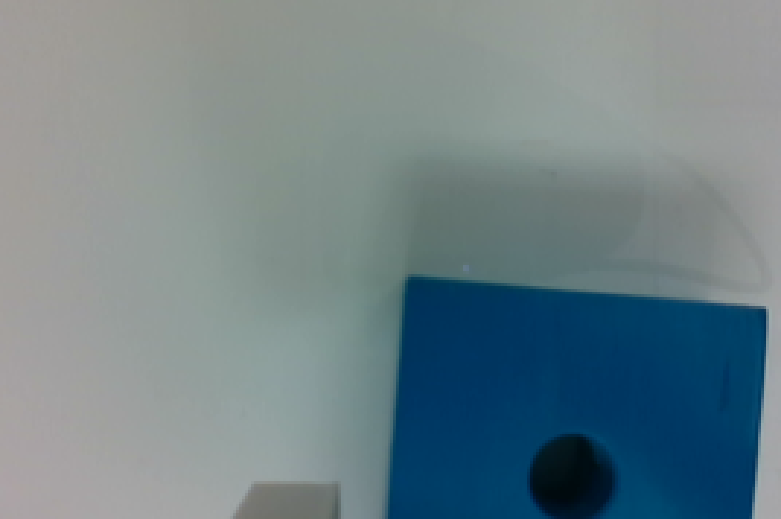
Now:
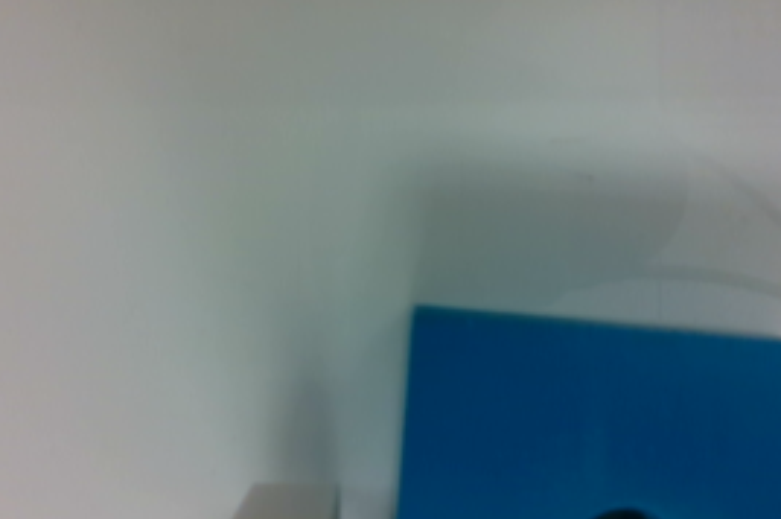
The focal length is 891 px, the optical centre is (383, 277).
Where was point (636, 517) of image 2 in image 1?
[585, 446]
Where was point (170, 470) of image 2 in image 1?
[212, 410]
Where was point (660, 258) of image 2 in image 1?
[611, 241]
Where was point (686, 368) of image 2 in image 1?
[621, 325]
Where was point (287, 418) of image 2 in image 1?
[306, 368]
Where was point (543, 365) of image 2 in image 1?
[509, 322]
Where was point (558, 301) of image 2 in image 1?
[528, 276]
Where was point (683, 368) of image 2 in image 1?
[619, 325]
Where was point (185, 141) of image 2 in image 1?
[226, 143]
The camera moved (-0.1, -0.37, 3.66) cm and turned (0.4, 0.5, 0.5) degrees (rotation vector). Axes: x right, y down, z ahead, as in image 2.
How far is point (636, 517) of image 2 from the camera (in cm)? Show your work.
In image 1: (585, 446)
Lens distortion: small
Without the rotation = (585, 446) rotated by (-0.4, -0.5, -0.5) degrees = (579, 450)
Parallax in y = 450 - 517 = -67 px
Pixels from centre = 450 - 277 = 173 px
Depth = (focal length * move down - pixels from centre * move ahead) / parallax = (891 * (-0.37) - 173 * 3.66) / (-67) = (-329.67 - 633.18) / (-67) = -962.85 / (-67) = 14.4 cm
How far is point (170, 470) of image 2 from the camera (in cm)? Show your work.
In image 1: (212, 410)
Lens distortion: small
Without the rotation = (212, 410) rotated by (-0.4, -0.5, -0.5) degrees = (205, 418)
Parallax in y = 418 - 470 = -52 px
Pixels from centre = 418 - 277 = 141 px
Depth = (focal length * move down - pixels from centre * move ahead) / parallax = (891 * (-0.37) - 141 * 3.66) / (-52) = (-329.67 - 516.06) / (-52) = -845.73 / (-52) = 16.3 cm
